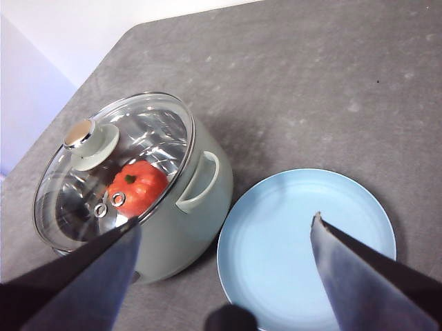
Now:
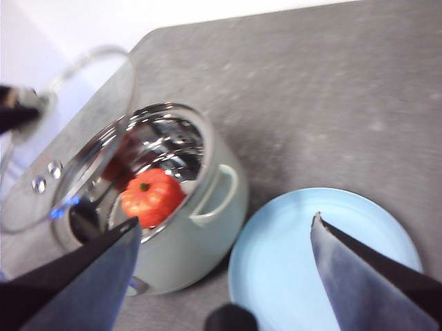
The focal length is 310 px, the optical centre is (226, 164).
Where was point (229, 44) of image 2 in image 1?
[210, 36]
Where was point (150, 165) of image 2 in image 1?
[136, 159]
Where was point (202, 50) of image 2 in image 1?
[183, 44]
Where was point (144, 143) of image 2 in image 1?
[130, 138]
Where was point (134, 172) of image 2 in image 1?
[121, 167]
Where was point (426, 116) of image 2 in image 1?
[400, 95]
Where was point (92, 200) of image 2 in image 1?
[81, 196]
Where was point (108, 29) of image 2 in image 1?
[89, 27]
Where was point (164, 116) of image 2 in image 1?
[147, 108]
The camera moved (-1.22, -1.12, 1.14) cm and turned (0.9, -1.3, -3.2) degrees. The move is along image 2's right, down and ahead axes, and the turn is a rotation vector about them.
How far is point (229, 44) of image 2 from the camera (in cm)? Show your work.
Same point in image 1: (210, 36)
Lens distortion: small
Corrected for the turn = (210, 36) rotated by (-0.9, 1.3, 3.2) degrees = (224, 41)
Parallax in x = 224 - 229 = -5 px, too small to triangulate
Estimated depth ~ 75.2 cm
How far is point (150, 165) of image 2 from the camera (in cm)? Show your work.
Same point in image 1: (136, 159)
Lens distortion: small
Corrected for the turn = (136, 159) rotated by (-0.9, 1.3, 3.2) degrees = (144, 159)
Parallax in x = 144 - 150 = -6 px, too small to triangulate
Estimated depth ~ 48.0 cm
